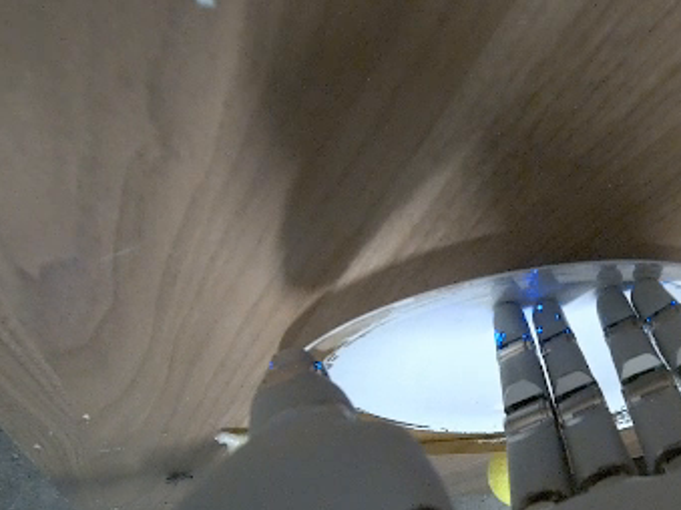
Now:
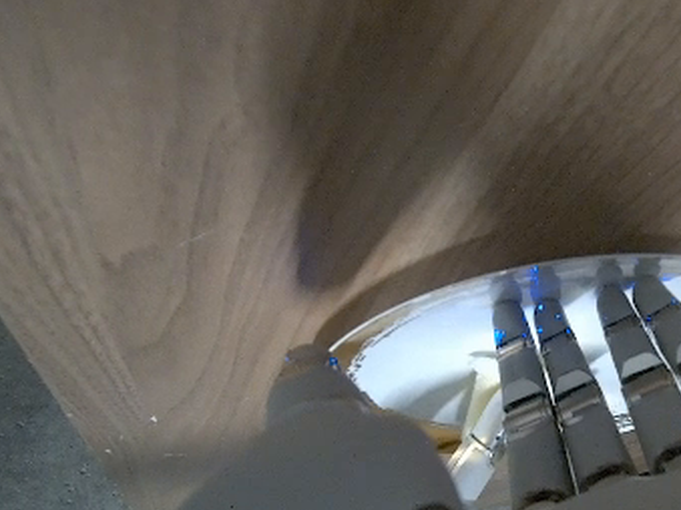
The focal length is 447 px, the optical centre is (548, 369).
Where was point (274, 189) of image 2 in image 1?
[199, 212]
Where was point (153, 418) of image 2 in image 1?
[85, 416]
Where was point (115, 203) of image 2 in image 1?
[28, 220]
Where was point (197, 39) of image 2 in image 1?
[107, 78]
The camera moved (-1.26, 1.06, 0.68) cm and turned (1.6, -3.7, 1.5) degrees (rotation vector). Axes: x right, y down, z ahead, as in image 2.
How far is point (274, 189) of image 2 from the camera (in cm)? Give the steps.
Match in image 1: (199, 212)
Lens distortion: small, but non-square pixels can throw off triangulation
Depth by eye ≈ 11.4 cm
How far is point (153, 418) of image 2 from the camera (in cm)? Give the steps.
Match in image 1: (85, 416)
Lens distortion: small
With the camera's turn undone = (85, 416) rotated by (-1.6, 3.7, -1.5) degrees = (141, 436)
Shift in y = 436 - 418 = 18 px
Pixels from centre = 436 - 369 = 67 px
Depth = (focal length * move down - pixels from centre * move ahead) / shift = (447 * 1.06 - 67 * 0.68) / 18 = (473.82 - 45.56) / 18 = 428.26 / 18 = 23.8 cm
